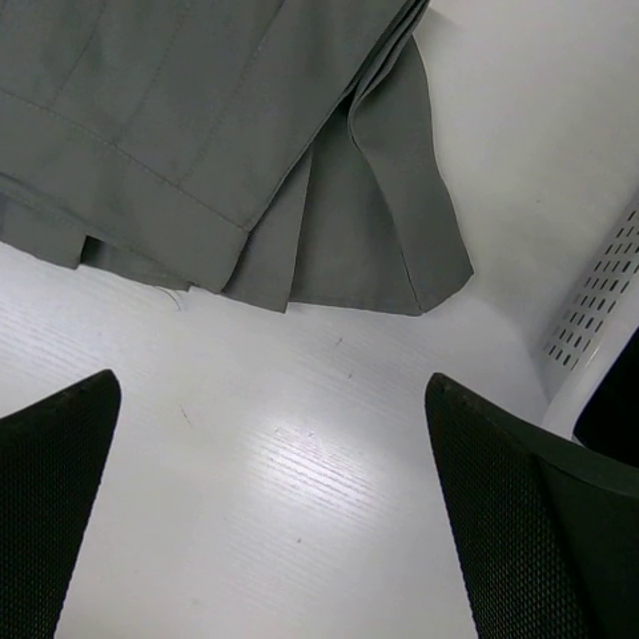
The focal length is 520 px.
The white lattice basket seen at (603, 293) lies roughly 19.5 cm from the fingertips.
